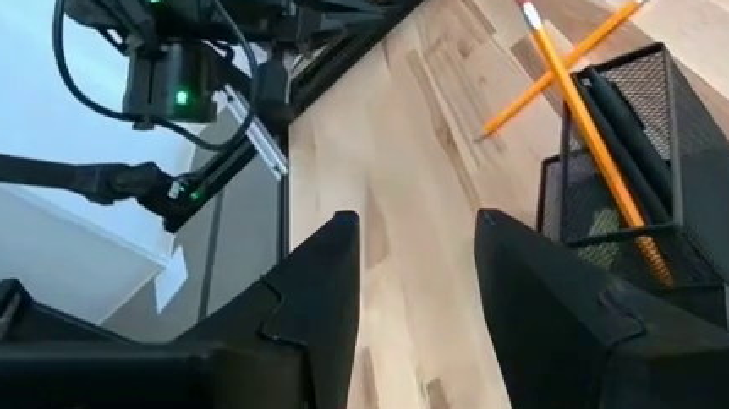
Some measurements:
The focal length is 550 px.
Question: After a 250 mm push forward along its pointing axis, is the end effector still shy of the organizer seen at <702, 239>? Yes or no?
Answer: No.

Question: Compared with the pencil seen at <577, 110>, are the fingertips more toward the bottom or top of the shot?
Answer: Bottom.

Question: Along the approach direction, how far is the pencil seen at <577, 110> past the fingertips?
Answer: Around 15.9 cm.

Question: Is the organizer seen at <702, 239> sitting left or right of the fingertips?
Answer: Right.

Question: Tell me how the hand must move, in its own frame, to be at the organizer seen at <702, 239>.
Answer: 12.6 cm to the right; 6.3 cm down; 10.2 cm forward.

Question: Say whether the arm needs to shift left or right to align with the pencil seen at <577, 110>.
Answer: Right.

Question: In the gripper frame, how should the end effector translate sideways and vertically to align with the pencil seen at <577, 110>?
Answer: 8.9 cm to the right; 2.6 cm down.

